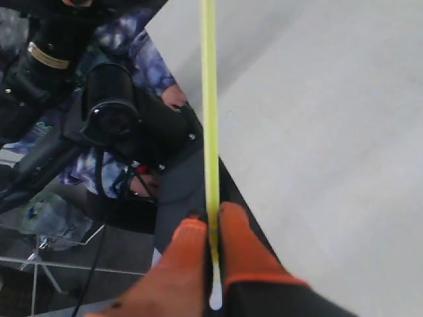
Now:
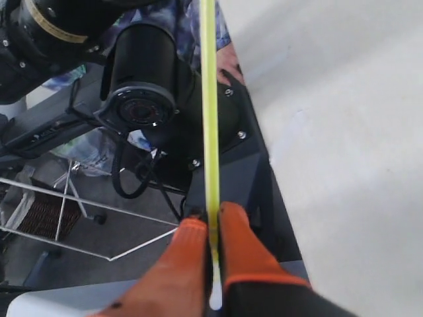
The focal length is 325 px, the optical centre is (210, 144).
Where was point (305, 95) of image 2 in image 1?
[232, 101]
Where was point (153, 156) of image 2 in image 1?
[125, 171]
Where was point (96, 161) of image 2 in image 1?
[64, 232]
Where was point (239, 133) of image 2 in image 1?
[189, 136]
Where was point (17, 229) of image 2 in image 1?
out of view
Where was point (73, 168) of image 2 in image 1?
[40, 247]
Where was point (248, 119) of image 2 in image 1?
[194, 126]
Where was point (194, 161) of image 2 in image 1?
[160, 165]
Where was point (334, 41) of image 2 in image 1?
[244, 63]
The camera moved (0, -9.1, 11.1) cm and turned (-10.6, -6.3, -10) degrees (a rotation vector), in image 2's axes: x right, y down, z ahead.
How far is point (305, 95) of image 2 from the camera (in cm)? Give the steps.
In image 1: (232, 101)
Lens distortion: small
Corrected for the turn = (232, 101) rotated by (10.6, 6.3, 10) degrees = (283, 45)
Disparity in y = 45 − 95 = -50 px
Pixels from centre = 45 − 144 = -99 px
Depth = (focal length × move down − pixels from centre × move ahead) / disparity = (325 × (-9.1) − (-99) × 11.1) / (-50) = (-2957.5 − (-1098.9)) / (-50) = -1858.6 / (-50) = 37.2 cm
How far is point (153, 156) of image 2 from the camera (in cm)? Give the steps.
In image 1: (125, 171)
Lens distortion: small
Corrected for the turn = (125, 171) rotated by (10.6, 6.3, 10) degrees = (164, 99)
Disparity in y = 99 − 156 = -57 px
Pixels from centre = 99 − 144 = -45 px
Depth = (focal length × move down − pixels from centre × move ahead) / disparity = (325 × (-9.1) − (-45) × 11.1) / (-57) = (-2957.5 − (-499.5)) / (-57) = -2458 / (-57) = 43.1 cm
